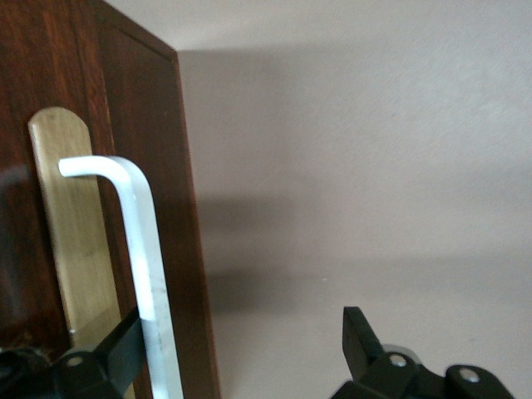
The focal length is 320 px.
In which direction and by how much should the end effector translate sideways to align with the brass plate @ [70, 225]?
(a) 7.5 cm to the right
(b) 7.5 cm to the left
(b)
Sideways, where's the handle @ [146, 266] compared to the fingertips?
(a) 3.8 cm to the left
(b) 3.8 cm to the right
(a)
